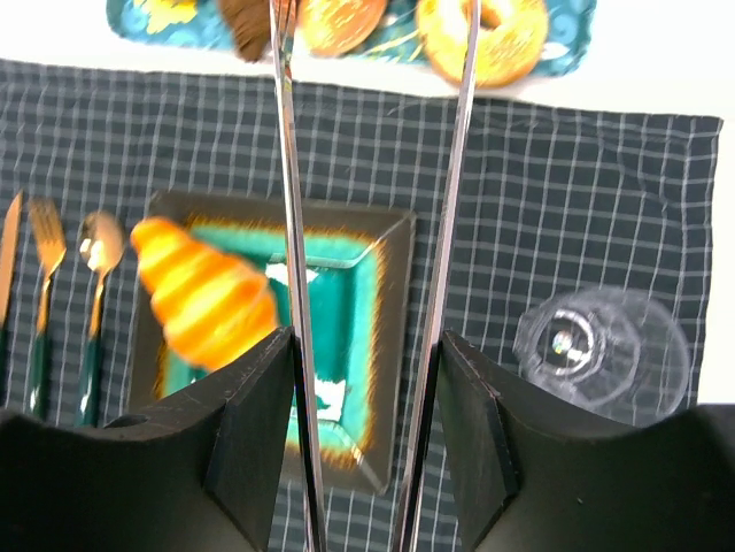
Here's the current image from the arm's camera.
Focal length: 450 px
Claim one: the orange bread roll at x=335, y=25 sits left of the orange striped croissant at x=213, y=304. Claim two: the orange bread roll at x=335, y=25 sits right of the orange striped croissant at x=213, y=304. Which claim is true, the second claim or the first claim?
the second claim

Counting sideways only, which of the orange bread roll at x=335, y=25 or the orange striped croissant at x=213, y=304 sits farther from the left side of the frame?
the orange bread roll

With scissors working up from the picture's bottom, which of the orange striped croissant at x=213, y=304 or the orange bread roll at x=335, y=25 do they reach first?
the orange striped croissant

